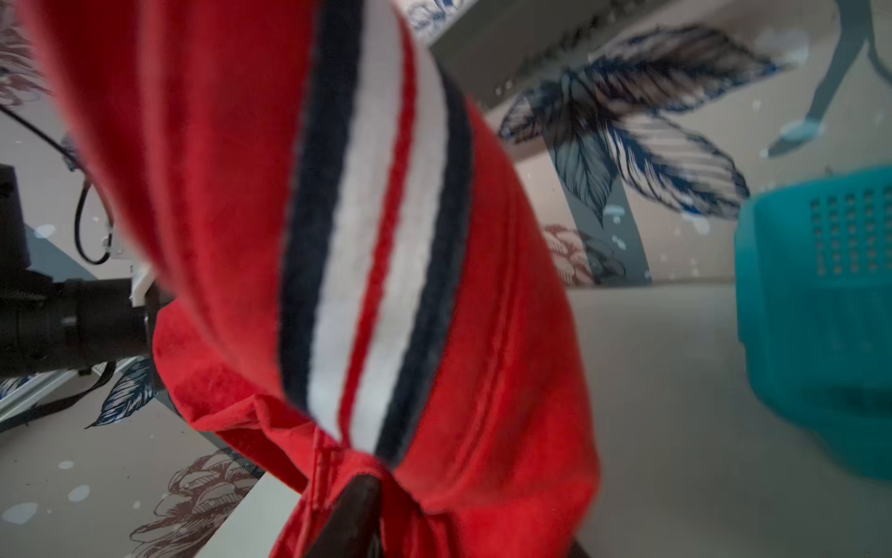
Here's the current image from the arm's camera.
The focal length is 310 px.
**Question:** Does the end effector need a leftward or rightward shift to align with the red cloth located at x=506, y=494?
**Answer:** Right

